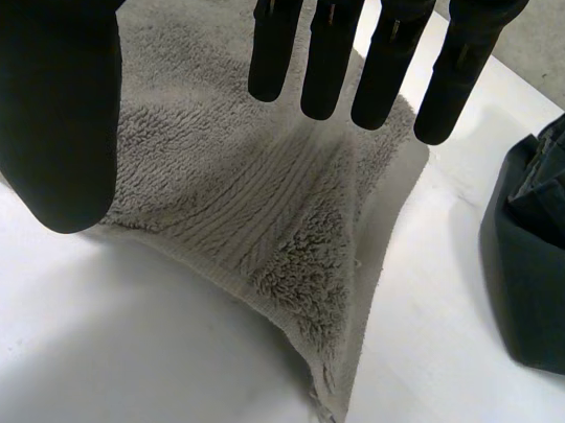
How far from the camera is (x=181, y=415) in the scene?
0.134 metres

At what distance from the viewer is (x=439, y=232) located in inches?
9.80

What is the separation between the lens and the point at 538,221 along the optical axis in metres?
0.240

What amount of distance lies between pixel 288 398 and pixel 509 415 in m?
0.116

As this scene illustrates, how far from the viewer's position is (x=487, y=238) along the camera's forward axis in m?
0.265

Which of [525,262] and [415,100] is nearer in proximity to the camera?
[525,262]

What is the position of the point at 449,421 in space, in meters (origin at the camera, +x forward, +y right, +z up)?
(0.179, 0.072, -0.090)

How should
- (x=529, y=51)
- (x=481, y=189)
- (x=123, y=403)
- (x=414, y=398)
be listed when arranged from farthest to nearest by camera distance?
(x=529, y=51), (x=481, y=189), (x=414, y=398), (x=123, y=403)

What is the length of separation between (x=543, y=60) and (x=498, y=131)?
247 mm

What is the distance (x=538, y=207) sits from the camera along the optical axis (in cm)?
23.8

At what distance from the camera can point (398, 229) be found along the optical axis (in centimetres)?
23.4

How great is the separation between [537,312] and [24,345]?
0.233 metres

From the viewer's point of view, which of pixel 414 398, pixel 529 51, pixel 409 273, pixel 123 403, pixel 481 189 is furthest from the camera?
pixel 529 51

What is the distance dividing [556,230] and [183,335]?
0.209m

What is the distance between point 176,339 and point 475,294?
168 mm

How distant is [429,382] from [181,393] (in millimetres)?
112

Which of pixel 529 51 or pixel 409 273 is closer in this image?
pixel 409 273

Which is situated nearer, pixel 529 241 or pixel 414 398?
pixel 414 398

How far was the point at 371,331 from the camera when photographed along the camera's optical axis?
0.189m

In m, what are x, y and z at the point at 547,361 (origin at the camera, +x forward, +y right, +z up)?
(0.212, 0.134, -0.076)

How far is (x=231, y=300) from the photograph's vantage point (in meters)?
0.163

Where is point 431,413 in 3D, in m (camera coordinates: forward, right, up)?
(0.178, 0.064, -0.086)

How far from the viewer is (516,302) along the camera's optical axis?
225 mm
